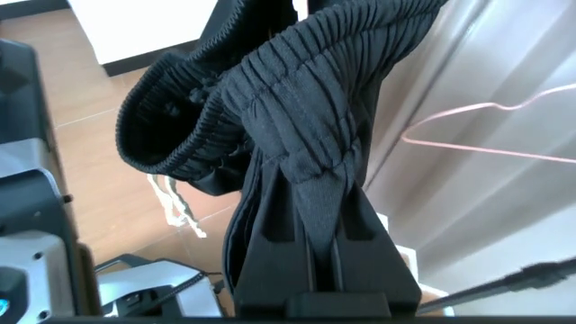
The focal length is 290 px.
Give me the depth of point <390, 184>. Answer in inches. Around 45.7 in.
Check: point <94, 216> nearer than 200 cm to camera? Yes.
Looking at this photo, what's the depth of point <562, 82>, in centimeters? It's 54.6 cm away.
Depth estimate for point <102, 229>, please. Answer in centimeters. 120.1 cm or so.
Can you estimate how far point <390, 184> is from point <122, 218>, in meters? Approximately 1.137 m.
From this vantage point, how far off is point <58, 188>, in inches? Approximately 14.1 in.
